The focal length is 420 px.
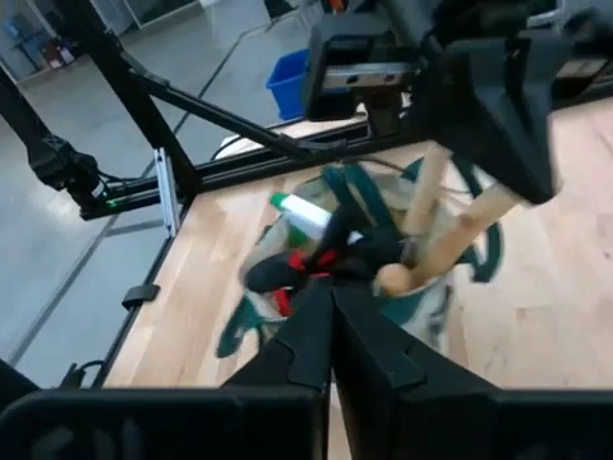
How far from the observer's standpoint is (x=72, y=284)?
2.405 m

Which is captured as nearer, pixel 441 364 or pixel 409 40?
pixel 441 364

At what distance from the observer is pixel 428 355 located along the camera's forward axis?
0.224 feet

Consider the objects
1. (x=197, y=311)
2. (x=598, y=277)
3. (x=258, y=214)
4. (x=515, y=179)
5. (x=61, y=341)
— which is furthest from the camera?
(x=61, y=341)

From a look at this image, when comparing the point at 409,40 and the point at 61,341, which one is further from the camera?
the point at 61,341

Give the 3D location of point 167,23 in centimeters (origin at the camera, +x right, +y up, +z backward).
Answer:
(-193.1, 286.4, -561.8)

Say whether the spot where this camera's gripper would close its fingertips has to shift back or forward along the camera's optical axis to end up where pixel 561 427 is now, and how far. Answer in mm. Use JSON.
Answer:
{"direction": "back", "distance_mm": 74}

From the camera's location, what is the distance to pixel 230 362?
0.454 m

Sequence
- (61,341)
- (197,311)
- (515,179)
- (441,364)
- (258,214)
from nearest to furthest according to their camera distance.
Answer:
1. (441,364)
2. (515,179)
3. (197,311)
4. (258,214)
5. (61,341)

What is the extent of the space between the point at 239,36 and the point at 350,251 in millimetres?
5068

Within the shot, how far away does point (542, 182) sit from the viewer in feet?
0.633

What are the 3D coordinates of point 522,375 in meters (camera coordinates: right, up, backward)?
(0.176, -0.118, -0.342)

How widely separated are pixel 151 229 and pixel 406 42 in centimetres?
254.4

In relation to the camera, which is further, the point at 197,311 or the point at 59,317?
the point at 59,317

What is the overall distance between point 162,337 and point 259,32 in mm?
4805

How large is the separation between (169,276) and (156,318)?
3.12 inches

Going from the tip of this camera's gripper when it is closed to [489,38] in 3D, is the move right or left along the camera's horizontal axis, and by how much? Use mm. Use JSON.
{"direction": "right", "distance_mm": 86}

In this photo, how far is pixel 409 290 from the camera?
0.230m

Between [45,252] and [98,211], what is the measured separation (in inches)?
96.87

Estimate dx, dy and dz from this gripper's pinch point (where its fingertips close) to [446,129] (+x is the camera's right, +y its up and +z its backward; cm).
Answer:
(6.8, 7.2, -10.9)

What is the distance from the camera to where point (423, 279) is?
9.10 inches

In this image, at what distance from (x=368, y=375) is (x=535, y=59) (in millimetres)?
204

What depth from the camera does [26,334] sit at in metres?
2.210

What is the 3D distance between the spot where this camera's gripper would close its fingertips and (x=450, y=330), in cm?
31.9

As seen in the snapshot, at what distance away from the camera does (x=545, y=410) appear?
3.5 cm

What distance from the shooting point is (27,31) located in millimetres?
4659

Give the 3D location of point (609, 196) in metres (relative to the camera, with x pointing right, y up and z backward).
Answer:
(0.314, 0.035, -0.440)
